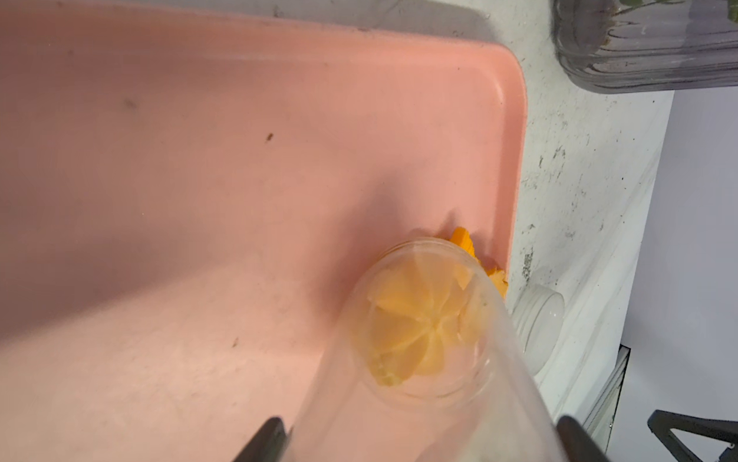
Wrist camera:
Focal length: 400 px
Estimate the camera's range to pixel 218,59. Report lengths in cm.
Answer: 10.5 centimetres
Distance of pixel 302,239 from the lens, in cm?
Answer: 13.8 centimetres
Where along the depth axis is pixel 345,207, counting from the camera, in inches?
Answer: 5.7 inches
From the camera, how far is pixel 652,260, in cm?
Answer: 57.1 centimetres
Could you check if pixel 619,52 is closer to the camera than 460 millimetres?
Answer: Yep
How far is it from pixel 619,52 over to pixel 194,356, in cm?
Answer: 23.7 centimetres
